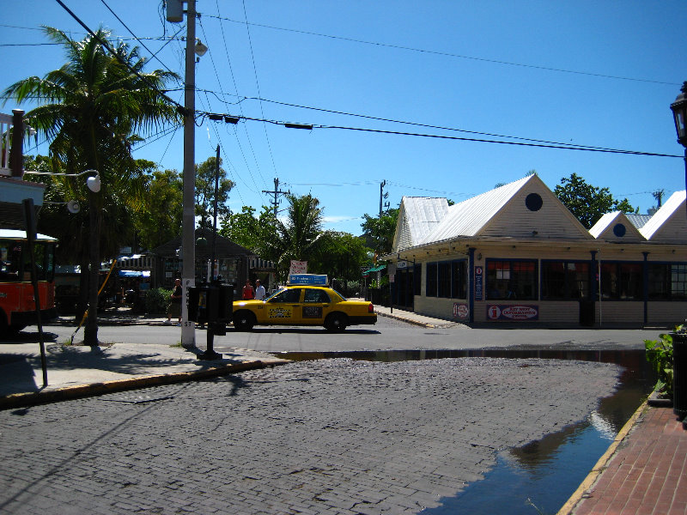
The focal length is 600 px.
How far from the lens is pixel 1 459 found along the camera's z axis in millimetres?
5355

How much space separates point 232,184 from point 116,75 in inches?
1614

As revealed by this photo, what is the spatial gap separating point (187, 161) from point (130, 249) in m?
33.0

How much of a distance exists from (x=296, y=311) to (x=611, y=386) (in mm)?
11376

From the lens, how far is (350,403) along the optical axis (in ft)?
26.6

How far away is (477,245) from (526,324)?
12.9ft

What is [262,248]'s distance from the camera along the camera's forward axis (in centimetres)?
3591

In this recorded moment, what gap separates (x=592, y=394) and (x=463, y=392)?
6.79ft

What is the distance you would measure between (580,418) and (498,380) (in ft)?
8.82

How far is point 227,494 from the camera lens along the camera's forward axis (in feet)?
15.1

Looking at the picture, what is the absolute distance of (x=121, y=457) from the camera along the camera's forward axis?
18.1 feet

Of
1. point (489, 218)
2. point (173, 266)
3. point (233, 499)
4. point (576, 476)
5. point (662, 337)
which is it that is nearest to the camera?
point (233, 499)

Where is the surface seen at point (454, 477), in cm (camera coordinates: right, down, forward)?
(97, 192, 519)

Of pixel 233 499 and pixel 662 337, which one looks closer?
pixel 233 499

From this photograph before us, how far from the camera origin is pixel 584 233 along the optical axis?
26.9 m

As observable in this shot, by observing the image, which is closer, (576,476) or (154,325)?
(576,476)

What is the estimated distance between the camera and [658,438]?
6.22 m

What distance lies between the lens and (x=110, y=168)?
45.7 ft

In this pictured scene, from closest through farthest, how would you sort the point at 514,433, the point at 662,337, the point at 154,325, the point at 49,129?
1. the point at 514,433
2. the point at 662,337
3. the point at 49,129
4. the point at 154,325

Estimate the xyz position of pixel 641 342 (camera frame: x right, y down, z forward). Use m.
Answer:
(9.13, 2.62, 18.22)

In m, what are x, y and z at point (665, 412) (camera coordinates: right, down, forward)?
(4.10, 1.97, 7.56)

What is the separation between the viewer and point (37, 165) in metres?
28.5

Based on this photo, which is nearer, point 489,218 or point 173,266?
point 489,218
